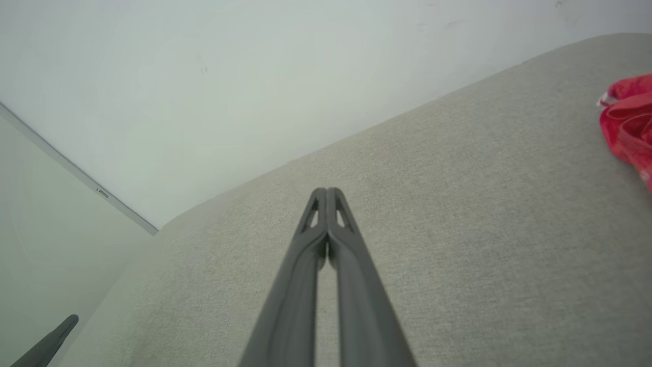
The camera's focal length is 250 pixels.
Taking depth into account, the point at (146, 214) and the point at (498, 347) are 121.4 centimetres apart.
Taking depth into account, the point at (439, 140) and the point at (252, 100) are 50.0 centimetres apart.
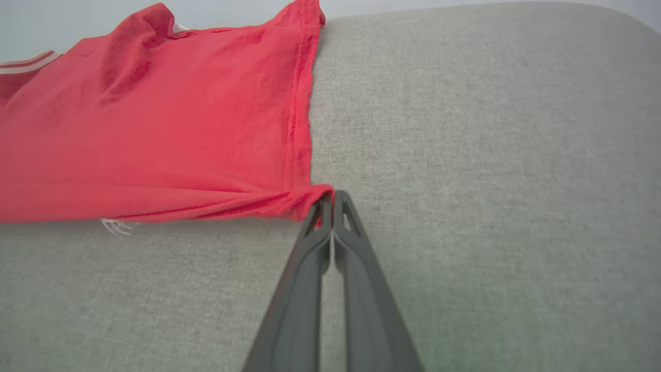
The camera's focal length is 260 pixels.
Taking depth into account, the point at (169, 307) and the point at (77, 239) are 8.9 centimetres apart.
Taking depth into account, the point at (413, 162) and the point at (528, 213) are 6.3 centimetres apart.
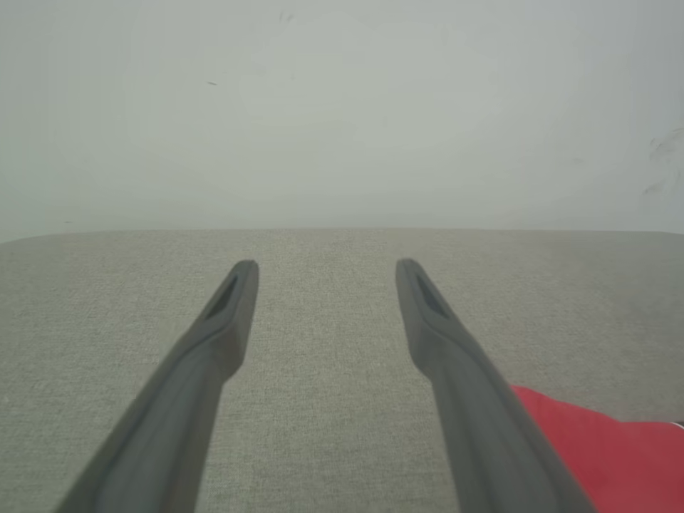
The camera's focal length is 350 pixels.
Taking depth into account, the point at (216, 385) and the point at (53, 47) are 62.4 centimetres apart.
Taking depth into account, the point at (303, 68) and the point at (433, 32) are 20.3 centimetres apart.
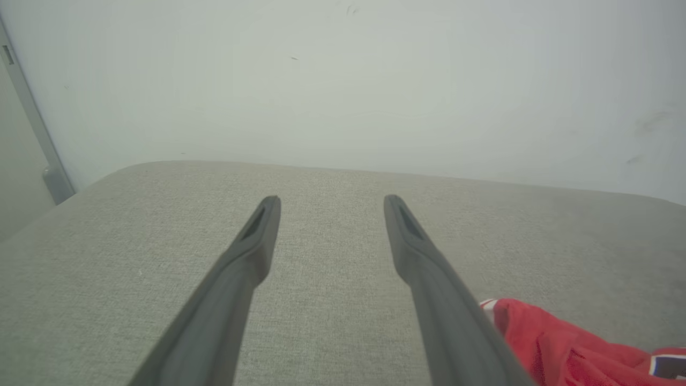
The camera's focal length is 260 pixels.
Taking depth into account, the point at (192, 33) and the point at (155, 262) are 46.9 centimetres apart.
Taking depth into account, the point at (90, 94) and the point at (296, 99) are 46.8 centimetres apart.
